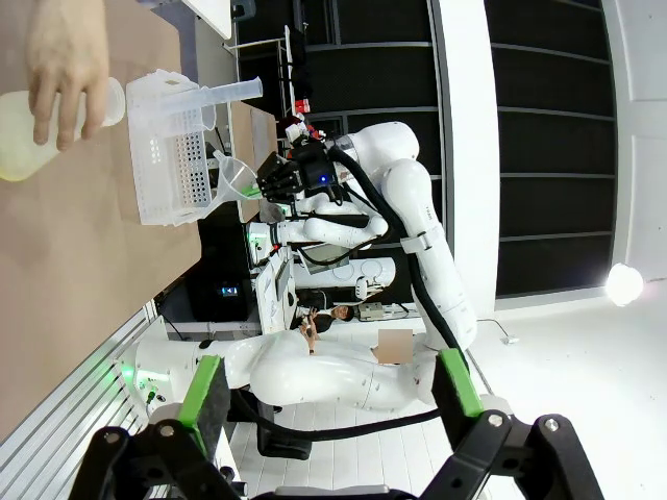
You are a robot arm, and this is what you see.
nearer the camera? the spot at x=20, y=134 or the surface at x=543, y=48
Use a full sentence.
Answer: Of the spot at x=20, y=134 and the surface at x=543, y=48, nearest the camera position is the spot at x=20, y=134.
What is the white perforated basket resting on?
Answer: The white basket is resting on the brown tabletop.
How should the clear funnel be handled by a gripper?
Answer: Gently, without squeezing it hard
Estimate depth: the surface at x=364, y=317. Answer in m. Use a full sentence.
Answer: The surface at x=364, y=317 lies at roughly 4.63 metres from the camera.
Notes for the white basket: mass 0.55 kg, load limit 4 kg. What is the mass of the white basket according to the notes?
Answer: 0.55 kg
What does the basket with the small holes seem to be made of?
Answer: White plastic
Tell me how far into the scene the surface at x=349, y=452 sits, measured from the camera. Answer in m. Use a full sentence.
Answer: The z-distance from the camera to the surface at x=349, y=452 is 2.46 metres.
